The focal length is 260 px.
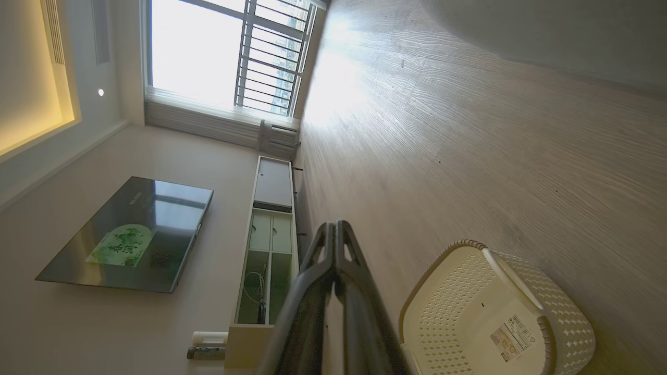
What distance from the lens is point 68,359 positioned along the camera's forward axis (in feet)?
4.146

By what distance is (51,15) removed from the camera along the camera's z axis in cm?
230.5

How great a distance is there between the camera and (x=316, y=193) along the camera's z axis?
217.3 cm

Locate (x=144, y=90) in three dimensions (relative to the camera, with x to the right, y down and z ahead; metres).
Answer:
(-2.725, -1.397, 3.684)

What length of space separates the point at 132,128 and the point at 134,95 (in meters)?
0.479

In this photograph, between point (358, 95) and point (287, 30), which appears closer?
point (358, 95)

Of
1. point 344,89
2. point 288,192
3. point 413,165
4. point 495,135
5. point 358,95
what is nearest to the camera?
point 495,135

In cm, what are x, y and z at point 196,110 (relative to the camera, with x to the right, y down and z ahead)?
(-195.5, -110.8, 370.2)

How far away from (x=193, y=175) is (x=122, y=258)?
1390 millimetres

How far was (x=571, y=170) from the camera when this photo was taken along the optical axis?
16.67 inches

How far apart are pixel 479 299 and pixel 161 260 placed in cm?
204.4

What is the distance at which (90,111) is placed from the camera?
3075mm

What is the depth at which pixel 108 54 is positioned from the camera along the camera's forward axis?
10.620 ft

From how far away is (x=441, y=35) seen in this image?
0.831 meters

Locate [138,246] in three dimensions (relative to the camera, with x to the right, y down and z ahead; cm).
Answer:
(-143.0, 44.2, 187.7)

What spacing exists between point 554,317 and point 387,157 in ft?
2.668

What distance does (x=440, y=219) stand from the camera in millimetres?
715

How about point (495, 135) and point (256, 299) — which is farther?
point (256, 299)

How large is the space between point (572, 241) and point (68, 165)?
3.870m

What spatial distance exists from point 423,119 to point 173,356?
1770 mm

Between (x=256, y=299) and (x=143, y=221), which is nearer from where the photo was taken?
(x=256, y=299)

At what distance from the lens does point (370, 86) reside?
1391mm

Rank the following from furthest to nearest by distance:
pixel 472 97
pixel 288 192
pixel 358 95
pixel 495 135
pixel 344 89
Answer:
1. pixel 288 192
2. pixel 344 89
3. pixel 358 95
4. pixel 472 97
5. pixel 495 135
